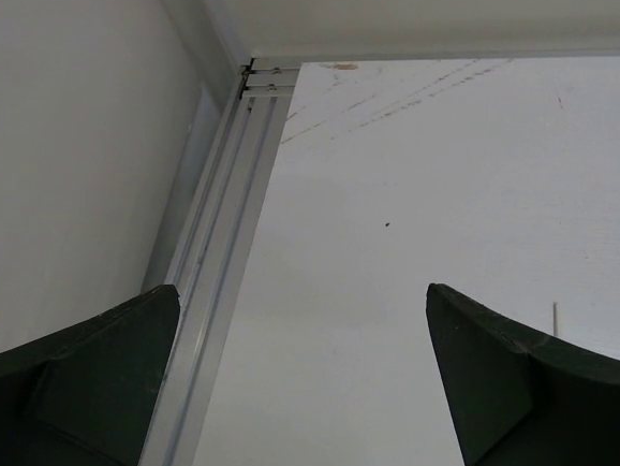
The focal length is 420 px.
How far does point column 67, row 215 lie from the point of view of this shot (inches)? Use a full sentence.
The distance between the lens and point column 67, row 215 is 14.9 inches.
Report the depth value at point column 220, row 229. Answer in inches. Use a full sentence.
The depth at point column 220, row 229 is 18.1 inches.
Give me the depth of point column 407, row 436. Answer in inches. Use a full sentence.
From the viewpoint of this photo, point column 407, row 436 is 12.5 inches away.
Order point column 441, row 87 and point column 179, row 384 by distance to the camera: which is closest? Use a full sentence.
Comparing point column 441, row 87 with point column 179, row 384, the nearer to the camera is point column 179, row 384.
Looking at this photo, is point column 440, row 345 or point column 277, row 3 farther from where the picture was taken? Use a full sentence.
In terms of distance to the camera, between point column 440, row 345 and point column 277, row 3 the larger belongs to point column 277, row 3.
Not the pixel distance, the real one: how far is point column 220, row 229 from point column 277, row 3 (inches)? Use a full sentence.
The distance from point column 220, row 229 to point column 277, row 3 is 11.0 inches.
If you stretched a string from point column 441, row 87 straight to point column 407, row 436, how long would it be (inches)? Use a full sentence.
The distance separating point column 441, row 87 and point column 407, row 436 is roughly 14.4 inches.
